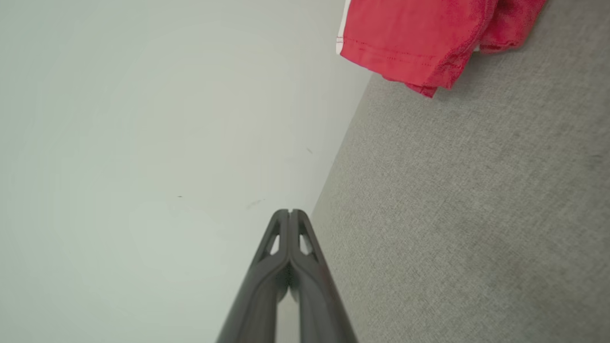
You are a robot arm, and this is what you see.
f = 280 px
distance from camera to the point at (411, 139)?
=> About 24.4 cm.
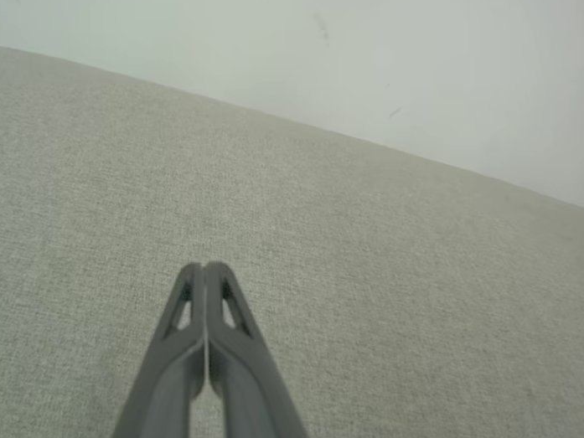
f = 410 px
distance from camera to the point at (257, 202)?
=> About 28.5 cm.
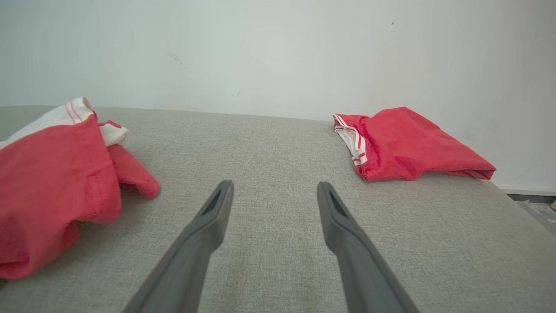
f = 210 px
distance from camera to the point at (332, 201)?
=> About 9.6 cm.
